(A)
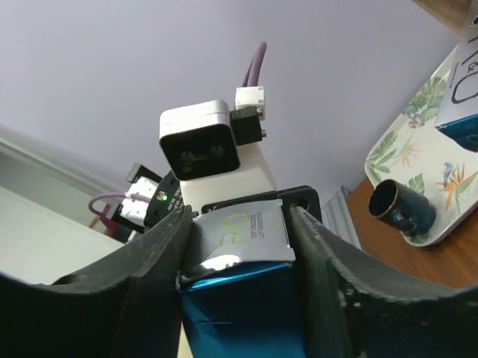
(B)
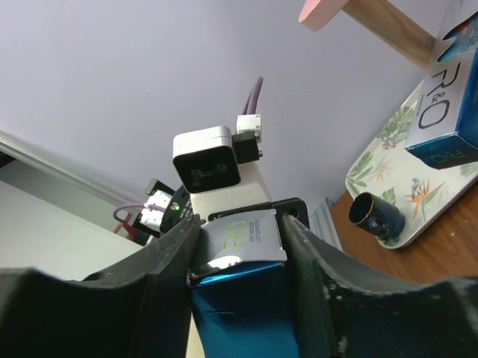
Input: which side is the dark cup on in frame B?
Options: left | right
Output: right
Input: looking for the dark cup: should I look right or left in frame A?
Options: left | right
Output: right
